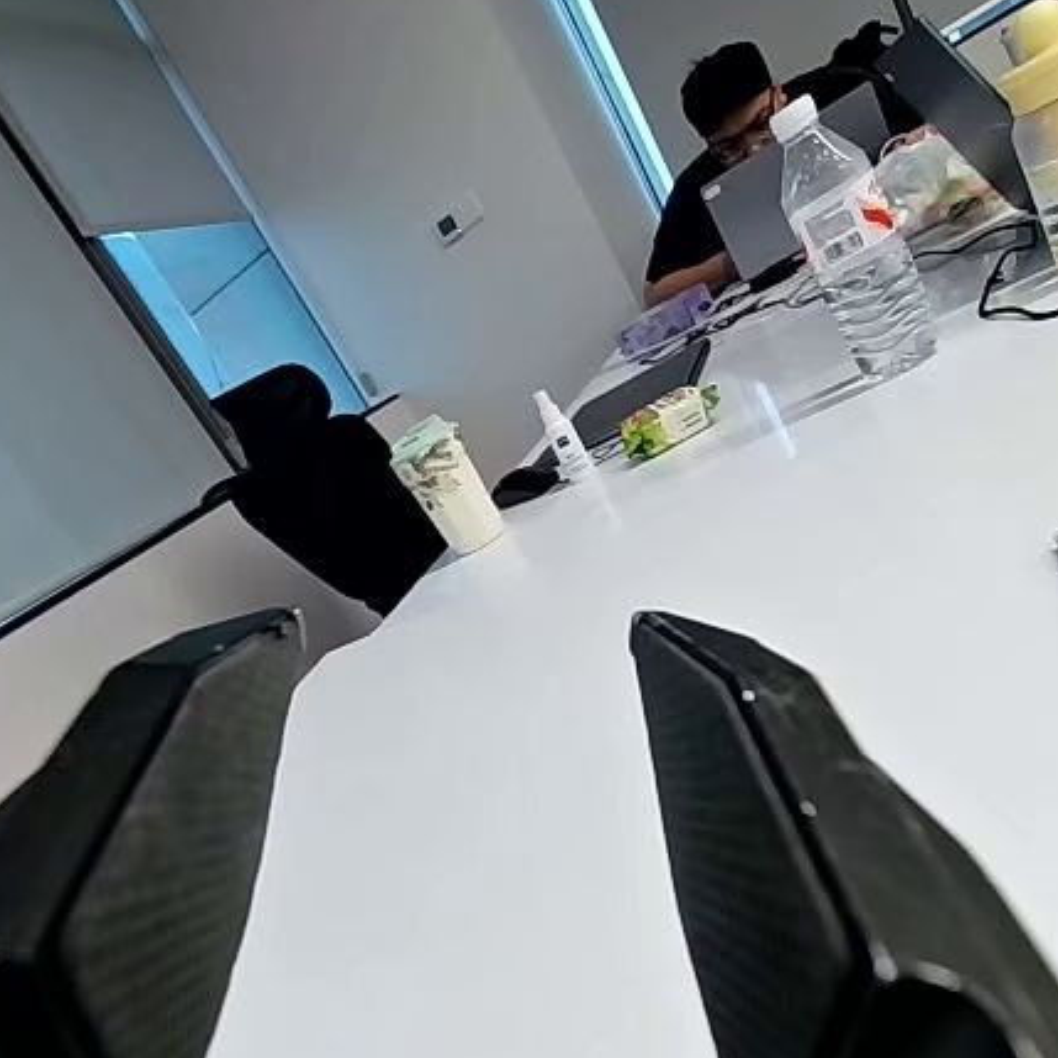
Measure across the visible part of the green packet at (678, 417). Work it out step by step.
True size ~ 11.4 cm
Endpoints: (624, 445), (719, 397)
Size in pixels = sqrt((719 - 624)**2 + (445 - 397)**2) = 106 px
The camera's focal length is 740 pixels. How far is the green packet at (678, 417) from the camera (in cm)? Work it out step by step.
Distance = focal length * true size / size in pixels = 740 * 11.4 / 106 = 79.6 cm
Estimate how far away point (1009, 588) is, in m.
0.320
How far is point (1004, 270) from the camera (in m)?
0.698
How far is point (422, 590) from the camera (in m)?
0.883
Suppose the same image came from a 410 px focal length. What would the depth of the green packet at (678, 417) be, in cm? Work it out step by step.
Distance = focal length * true size / size in pixels = 410 * 11.4 / 106 = 44.1 cm
